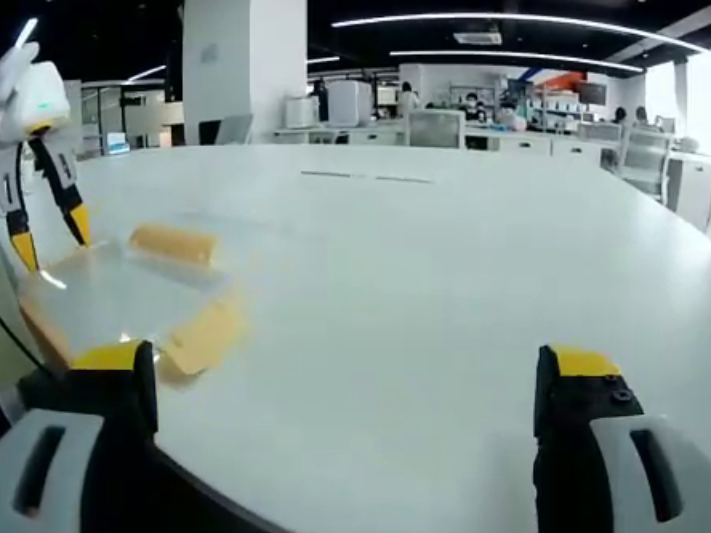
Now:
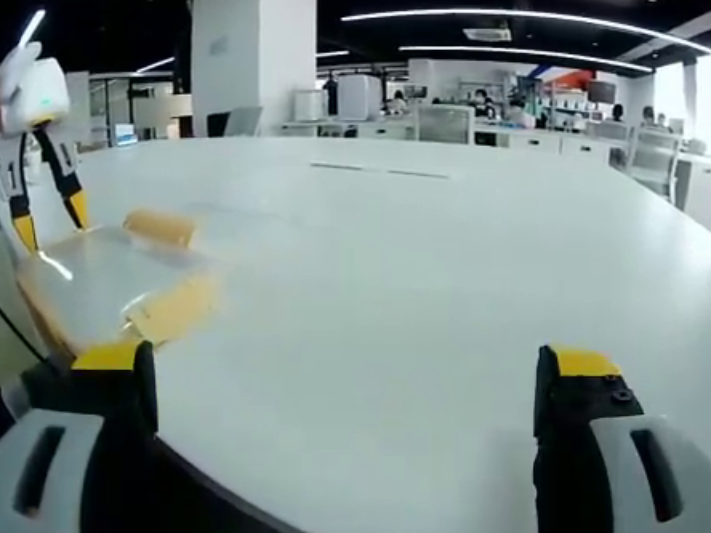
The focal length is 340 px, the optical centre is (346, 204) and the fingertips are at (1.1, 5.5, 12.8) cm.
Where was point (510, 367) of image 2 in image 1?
[508, 370]
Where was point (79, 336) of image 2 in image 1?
[81, 350]
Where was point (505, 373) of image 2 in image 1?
[502, 377]
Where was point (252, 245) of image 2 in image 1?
[248, 255]
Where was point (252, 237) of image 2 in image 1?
[248, 247]
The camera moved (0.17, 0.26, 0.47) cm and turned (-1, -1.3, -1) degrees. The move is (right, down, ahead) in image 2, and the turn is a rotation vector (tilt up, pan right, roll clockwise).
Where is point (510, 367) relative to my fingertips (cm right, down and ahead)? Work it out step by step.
In image 1: (508, 370)
Lens distortion: too large to triangulate
Depth by eye ≈ 14.5 cm
Right of the camera ≈ 8.4 cm
Down from the camera ≈ 8.4 cm
Offset = (right, down, depth) - fingertips = (8.4, 8.4, 14.5) - (1.1, 5.5, 12.8) = (7.3, 2.9, 1.7) cm
If I closed now, would that point be between the fingertips? no
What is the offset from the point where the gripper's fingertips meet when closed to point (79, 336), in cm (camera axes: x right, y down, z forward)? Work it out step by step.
In image 1: (81, 350)
Lens distortion: too large to triangulate
Depth by eye ≈ 15.3 cm
Right of the camera ≈ -17.0 cm
Down from the camera ≈ 8.5 cm
Offset = (right, down, depth) - fingertips = (-17.0, 8.5, 15.3) - (1.1, 5.5, 12.8) = (-18.1, 3.0, 2.5) cm
If I closed now, would that point be between the fingertips? no
